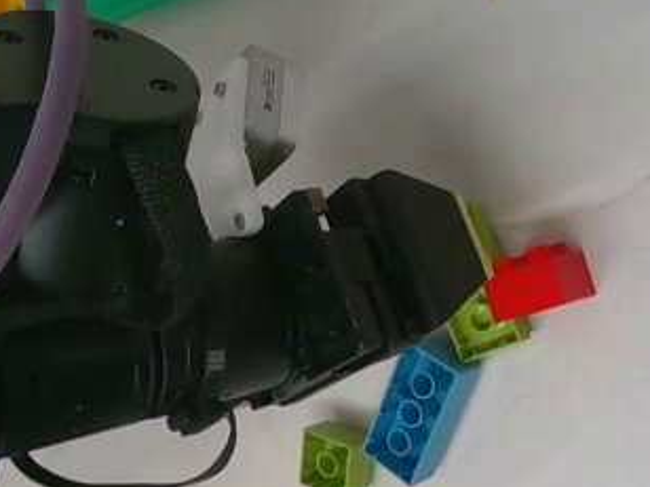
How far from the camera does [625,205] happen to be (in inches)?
13.03

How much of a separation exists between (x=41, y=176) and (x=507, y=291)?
0.21 metres

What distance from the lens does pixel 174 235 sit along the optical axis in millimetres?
213

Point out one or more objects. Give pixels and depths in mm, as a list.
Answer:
- lime brick (486, 327): 362 mm
- red brick (543, 279): 322 mm

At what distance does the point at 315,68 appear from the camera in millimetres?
429

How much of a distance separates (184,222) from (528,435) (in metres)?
0.21

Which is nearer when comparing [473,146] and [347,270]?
[347,270]

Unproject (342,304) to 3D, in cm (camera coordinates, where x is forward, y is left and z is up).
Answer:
(26.7, -0.6, -2.0)

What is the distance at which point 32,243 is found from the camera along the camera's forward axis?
0.654ft

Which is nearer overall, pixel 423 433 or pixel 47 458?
pixel 423 433

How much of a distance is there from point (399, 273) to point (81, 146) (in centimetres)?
13.4

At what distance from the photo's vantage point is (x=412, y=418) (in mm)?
382

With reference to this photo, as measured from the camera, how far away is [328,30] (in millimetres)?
422

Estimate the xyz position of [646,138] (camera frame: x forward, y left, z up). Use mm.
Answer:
(325, -123, 39)

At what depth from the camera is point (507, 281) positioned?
1.087 feet

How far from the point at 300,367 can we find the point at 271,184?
18.6cm

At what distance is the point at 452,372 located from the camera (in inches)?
14.16

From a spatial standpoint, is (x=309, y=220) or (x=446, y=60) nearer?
(x=309, y=220)
